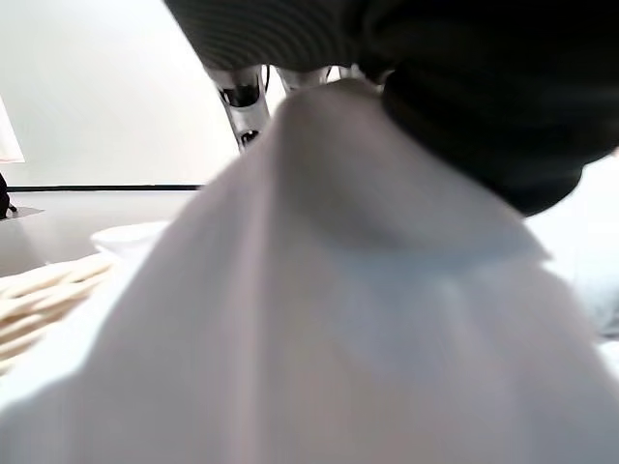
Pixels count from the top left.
**Question:** Judging from the image, how far is the surface at column 70, row 382 from the surface at column 544, row 260?
**Answer:** The distance is about 119 millimeters.

**Question:** The surface at column 191, row 246 — depth?
**Answer:** Looks like 82 millimeters.

**Question:** So how far away from us is the surface at column 544, row 260 in this picture?
**Answer:** 77 millimeters.

**Question:** Please verify whether the lens is less than 38 millimeters from the surface at column 423, row 326. Write 1 for yes and 0 for no.
**Answer:** 0

**Question:** Give the 3D distance separating the surface at column 337, row 53 and the surface at column 191, row 246.
**Answer:** About 59 millimeters.

**Question:** Find the distance between the surface at column 276, row 155 and the camera.
**Answer:** Maybe 84 millimeters.

**Question:** What's the distance from my viewpoint to the surface at column 70, row 382?
**Answer:** Around 72 millimeters.

**Question:** How far is the surface at column 125, row 330 from me, looking through this camera?
**Answer:** Maybe 76 millimeters.

